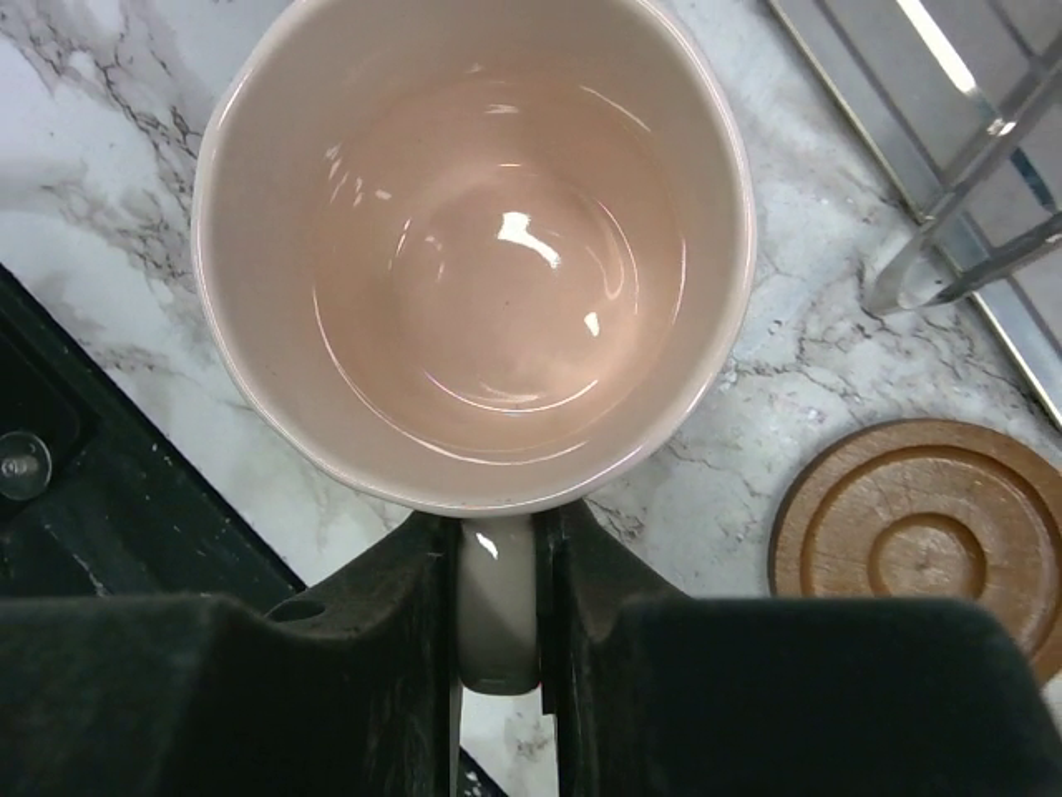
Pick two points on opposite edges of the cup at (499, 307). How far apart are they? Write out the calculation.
Physical span ~ 8.5 cm
Opposite edges: (205, 135), (685, 416)
Span in the image = sqrt((685 - 205)**2 + (416 - 135)**2) = 556 px
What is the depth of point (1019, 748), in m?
0.030
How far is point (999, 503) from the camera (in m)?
0.232
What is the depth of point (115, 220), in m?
0.278
